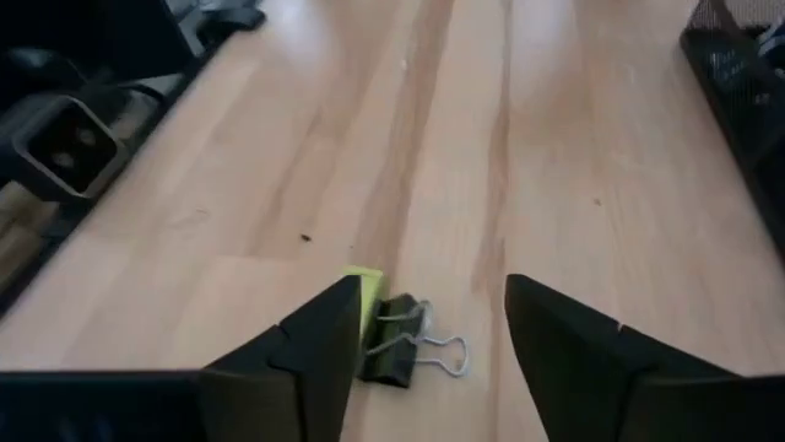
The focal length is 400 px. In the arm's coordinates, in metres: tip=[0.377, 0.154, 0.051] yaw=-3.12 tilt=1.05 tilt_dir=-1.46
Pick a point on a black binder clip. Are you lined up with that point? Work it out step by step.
Black binder clip: at (399, 329)
Where the gripper would land if lowered straight down: (444, 363)
Gap right in the image ≈ -0.017 m
Gap up in the image ≈ 0.011 m
Image right, in the arm's axes = (cos(yaw), sin(yaw)) = (cos(-3.12), sin(-3.12)) = (-1.000, -0.022)
Image up, in the arm's axes = (-sin(yaw), cos(yaw)) = (0.022, -1.000)
Move = gap right * image right + gap up * image up = -0.017 * (-1.000, -0.022) + 0.011 * (0.022, -1.000) = (0.017, -0.011) m
Target = tip + move = (0.377, 0.154) + (0.017, -0.011) = (0.394, 0.143) m
Length of the move = sqrt(0.017^2 + (-0.011)^2) = 0.02025 m
Lined up (within 0.02 m)? 0.02025 >= 0.02, so no
